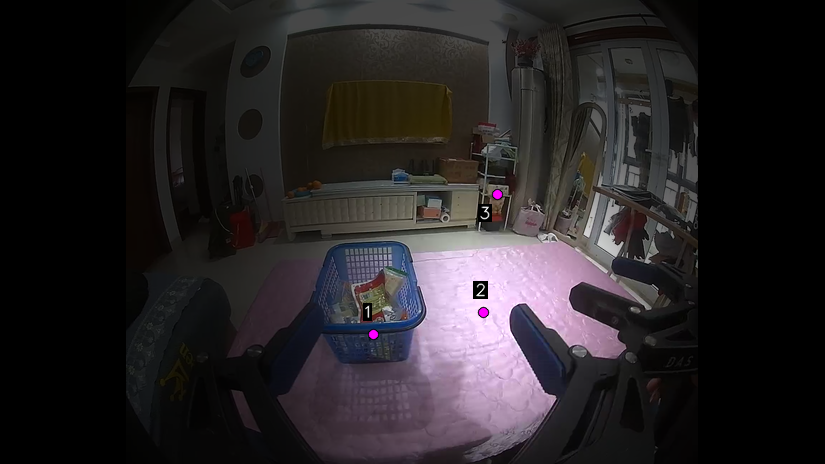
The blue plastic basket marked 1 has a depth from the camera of 0.28 m.
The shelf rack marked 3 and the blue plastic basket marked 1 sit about 1.81 m from each other.
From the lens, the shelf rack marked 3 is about 1.81 m away.
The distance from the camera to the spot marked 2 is 0.46 m.
